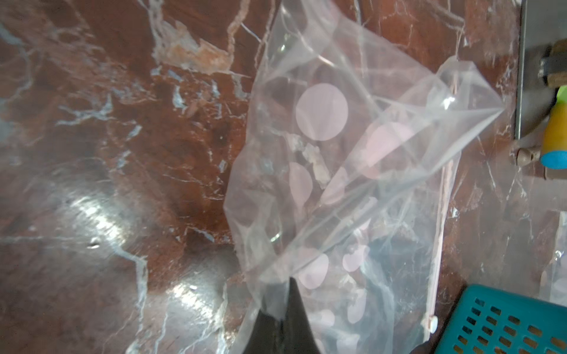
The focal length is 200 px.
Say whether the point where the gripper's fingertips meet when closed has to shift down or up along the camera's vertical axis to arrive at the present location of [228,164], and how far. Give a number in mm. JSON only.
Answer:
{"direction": "up", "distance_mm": 57}

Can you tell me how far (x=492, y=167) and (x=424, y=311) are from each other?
17.5 centimetres

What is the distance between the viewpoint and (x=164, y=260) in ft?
0.341

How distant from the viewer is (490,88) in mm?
210

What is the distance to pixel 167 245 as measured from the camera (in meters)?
0.104

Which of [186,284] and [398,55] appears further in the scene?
[398,55]

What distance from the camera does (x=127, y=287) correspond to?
99 millimetres

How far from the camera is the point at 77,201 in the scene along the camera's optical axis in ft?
0.286

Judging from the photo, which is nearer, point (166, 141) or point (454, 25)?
point (166, 141)

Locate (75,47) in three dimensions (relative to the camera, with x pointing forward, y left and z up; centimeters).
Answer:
(8.1, 8.5, 4.9)

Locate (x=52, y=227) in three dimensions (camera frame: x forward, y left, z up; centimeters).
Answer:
(8.5, 9.9, -2.1)

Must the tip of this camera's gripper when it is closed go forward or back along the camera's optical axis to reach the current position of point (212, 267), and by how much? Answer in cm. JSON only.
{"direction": "forward", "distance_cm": 1.9}

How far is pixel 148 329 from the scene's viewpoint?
105mm

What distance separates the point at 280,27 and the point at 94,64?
0.091 meters

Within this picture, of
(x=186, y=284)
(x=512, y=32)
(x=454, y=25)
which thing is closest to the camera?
(x=186, y=284)

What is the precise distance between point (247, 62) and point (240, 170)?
0.055 meters

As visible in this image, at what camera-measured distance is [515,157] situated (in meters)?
0.253

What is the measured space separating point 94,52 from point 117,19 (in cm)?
1.6

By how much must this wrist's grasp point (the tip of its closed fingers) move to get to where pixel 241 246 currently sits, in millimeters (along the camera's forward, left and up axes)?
(25, 25, 11)

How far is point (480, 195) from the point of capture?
0.754 feet

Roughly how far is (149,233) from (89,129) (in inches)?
2.01

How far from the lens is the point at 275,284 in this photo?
0.085 meters

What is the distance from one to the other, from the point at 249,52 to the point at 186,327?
0.149m

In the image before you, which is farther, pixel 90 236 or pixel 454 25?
pixel 454 25

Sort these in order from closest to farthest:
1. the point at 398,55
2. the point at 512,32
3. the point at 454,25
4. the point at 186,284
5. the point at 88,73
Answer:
the point at 88,73 → the point at 186,284 → the point at 398,55 → the point at 454,25 → the point at 512,32

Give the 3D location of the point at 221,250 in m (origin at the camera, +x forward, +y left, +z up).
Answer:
(0.116, 0.035, -0.040)

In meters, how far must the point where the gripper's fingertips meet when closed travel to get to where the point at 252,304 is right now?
0.047
